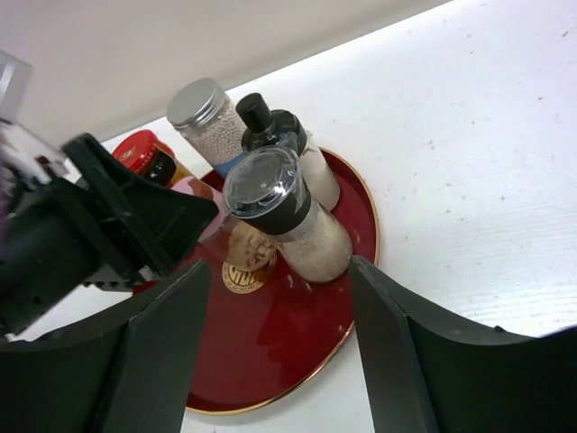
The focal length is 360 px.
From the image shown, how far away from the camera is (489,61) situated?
0.389 m

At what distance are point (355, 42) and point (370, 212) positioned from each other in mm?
314

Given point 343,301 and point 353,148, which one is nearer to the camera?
point 343,301

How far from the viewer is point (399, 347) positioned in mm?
80

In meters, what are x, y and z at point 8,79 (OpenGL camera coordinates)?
(-0.145, 0.072, -0.180)

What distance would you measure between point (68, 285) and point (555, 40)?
491mm

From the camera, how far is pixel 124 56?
614mm

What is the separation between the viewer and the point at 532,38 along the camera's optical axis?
1.244 ft

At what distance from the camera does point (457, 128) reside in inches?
14.29

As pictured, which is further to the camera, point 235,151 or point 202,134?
point 235,151

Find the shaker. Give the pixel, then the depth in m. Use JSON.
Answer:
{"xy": [279, 212], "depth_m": 0.244}

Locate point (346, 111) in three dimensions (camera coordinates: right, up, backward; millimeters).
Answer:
(72, 138, -452)

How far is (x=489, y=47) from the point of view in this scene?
0.399m

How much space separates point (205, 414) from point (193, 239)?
155mm

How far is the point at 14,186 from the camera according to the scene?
205mm

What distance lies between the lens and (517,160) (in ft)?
1.040

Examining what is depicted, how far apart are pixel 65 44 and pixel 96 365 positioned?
2.359 feet

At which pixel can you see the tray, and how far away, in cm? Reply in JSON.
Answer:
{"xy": [288, 343], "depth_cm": 32.2}

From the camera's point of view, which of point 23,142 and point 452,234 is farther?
point 23,142
